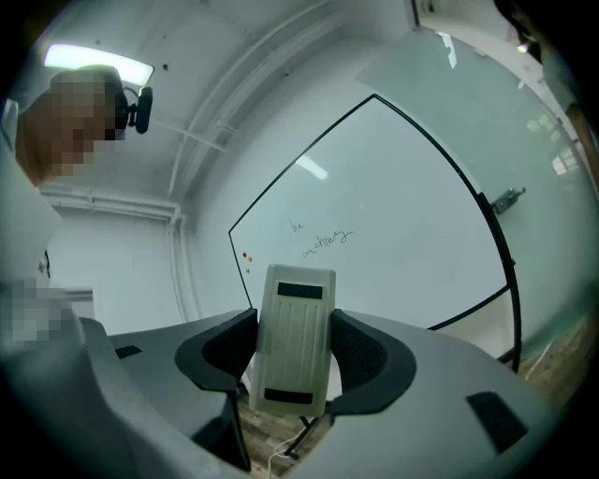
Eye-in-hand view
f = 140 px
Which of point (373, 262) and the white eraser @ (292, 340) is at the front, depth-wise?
white eraser @ (292, 340)
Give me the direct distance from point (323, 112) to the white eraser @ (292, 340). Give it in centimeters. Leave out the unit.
150.0
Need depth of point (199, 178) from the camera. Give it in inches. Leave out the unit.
83.9
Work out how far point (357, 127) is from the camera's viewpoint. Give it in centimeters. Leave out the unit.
47.5
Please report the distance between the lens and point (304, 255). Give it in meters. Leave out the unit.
0.622
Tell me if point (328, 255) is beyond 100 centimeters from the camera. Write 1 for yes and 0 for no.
0
